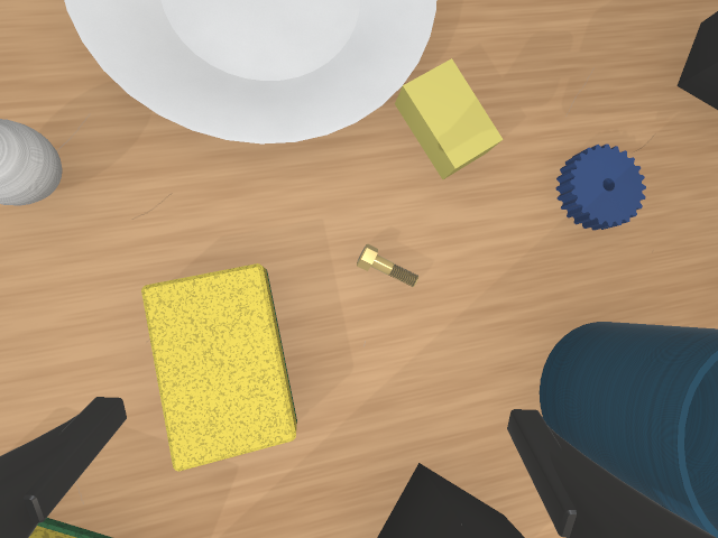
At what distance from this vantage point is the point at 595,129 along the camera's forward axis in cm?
25.0

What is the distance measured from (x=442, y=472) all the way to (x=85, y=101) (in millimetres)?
287

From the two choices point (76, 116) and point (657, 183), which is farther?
point (657, 183)

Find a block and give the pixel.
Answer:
(447, 119)

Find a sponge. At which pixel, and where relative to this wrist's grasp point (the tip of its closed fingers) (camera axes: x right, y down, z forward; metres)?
(219, 364), offset (-0.056, 0.009, 0.084)

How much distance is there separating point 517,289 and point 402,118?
0.417 feet

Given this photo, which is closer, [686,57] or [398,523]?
[398,523]

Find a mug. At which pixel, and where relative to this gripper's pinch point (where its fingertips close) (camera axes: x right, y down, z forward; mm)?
(642, 409), offset (131, 23, 64)

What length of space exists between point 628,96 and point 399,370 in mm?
239

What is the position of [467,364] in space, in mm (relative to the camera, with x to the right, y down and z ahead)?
(64, 57, 224)

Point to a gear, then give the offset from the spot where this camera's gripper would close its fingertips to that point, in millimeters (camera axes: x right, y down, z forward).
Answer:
(600,187), offset (158, -87, 135)

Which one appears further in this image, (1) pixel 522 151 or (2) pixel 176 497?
(1) pixel 522 151

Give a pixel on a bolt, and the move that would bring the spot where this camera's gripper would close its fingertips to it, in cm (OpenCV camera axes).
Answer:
(385, 266), offset (2.5, -3.9, 11.5)

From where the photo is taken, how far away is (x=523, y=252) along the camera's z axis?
0.23 metres

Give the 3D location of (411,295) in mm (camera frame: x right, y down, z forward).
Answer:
(31, 16, 223)

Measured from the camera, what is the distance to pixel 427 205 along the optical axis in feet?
0.75

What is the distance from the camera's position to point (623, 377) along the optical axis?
175 millimetres

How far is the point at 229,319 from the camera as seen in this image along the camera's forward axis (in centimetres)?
18.3

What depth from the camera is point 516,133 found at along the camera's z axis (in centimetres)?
24.1

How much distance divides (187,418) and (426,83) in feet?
0.70

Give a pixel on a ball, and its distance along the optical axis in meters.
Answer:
(26, 165), 0.171 meters

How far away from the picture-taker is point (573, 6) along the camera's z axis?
25.6cm

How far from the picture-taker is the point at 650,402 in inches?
6.21
